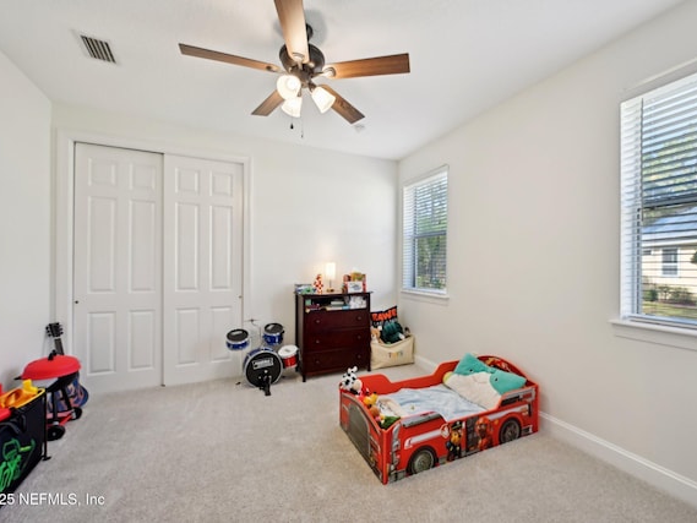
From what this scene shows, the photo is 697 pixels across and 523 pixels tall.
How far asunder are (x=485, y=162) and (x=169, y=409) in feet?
11.7

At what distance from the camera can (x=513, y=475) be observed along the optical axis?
172 cm

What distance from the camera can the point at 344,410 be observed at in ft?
7.31

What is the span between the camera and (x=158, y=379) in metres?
3.15

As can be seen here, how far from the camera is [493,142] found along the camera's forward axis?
8.70ft

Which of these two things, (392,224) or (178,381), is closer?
(178,381)

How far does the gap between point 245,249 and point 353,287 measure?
4.26ft

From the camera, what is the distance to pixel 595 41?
71.0 inches

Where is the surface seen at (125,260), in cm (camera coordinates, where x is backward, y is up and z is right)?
(-305, 1, -219)

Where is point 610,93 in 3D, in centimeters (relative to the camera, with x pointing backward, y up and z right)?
(-182, 106, 167)

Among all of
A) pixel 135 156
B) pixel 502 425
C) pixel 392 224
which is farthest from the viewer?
pixel 392 224

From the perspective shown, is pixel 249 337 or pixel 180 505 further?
pixel 249 337

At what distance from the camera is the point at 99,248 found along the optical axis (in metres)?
2.98

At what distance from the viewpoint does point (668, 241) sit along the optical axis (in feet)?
5.30

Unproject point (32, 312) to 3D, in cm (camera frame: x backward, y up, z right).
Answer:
(-252, -41, -253)

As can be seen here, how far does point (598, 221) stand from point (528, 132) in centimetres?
90

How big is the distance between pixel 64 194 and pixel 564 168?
4170 millimetres

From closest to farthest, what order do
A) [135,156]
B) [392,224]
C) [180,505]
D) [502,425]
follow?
[180,505], [502,425], [135,156], [392,224]

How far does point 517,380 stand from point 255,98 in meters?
3.12

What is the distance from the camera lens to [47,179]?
8.93 ft

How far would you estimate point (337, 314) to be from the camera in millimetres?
3325

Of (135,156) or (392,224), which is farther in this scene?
(392,224)

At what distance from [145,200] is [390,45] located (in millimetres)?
2712
